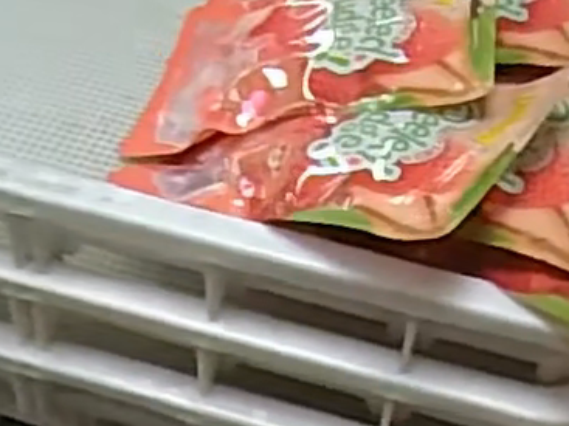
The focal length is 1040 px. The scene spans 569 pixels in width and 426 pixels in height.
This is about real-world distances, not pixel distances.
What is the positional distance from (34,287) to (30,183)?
0.07 metres

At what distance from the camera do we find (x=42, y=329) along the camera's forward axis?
57.9 centimetres

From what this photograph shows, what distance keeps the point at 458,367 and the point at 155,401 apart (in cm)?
16.8

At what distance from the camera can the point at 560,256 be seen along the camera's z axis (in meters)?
0.46

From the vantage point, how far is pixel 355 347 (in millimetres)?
524

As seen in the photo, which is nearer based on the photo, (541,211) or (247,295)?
(541,211)

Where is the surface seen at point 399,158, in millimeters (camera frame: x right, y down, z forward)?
(54, -25, 485)

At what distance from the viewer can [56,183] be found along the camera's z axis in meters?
0.51

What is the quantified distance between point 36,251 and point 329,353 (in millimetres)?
159

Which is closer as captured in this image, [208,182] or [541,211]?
[541,211]

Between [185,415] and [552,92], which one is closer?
[552,92]

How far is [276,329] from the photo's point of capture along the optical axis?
0.53 m

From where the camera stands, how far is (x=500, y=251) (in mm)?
474

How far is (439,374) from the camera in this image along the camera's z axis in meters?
0.52

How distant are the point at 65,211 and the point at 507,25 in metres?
0.27

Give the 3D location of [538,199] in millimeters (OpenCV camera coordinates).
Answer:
(121, -7, 488)

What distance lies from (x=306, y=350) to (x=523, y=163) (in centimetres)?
14.4

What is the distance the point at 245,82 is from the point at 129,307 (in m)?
0.14

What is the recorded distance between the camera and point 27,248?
1.768ft

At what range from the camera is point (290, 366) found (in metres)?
0.53

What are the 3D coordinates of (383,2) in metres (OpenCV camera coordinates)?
(0.056, -0.119, 0.579)
